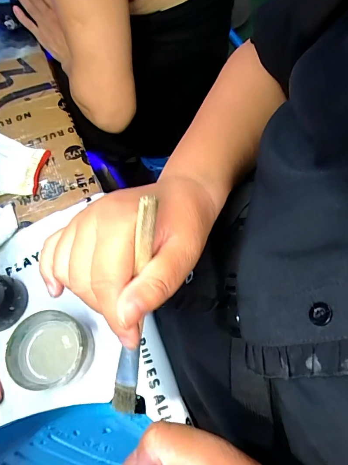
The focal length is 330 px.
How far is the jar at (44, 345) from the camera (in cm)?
38.5
